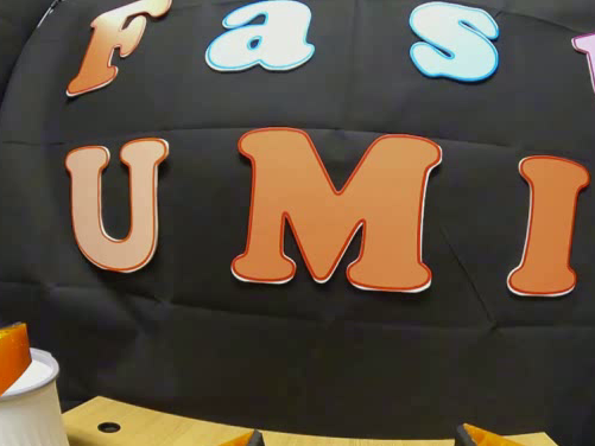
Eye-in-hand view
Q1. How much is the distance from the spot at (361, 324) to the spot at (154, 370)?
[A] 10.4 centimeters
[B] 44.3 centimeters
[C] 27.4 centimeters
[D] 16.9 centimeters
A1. [B] 44.3 centimeters

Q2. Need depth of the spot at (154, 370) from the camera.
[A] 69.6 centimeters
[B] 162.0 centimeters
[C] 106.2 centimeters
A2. [A] 69.6 centimeters

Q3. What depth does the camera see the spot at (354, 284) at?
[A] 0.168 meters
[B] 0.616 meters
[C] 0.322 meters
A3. [B] 0.616 meters

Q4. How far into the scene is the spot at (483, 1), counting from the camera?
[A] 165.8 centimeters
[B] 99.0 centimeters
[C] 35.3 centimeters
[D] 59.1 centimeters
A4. [D] 59.1 centimeters

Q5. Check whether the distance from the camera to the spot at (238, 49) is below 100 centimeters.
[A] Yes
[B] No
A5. [A] Yes

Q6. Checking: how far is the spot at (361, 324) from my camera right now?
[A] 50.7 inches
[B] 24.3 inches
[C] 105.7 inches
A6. [B] 24.3 inches

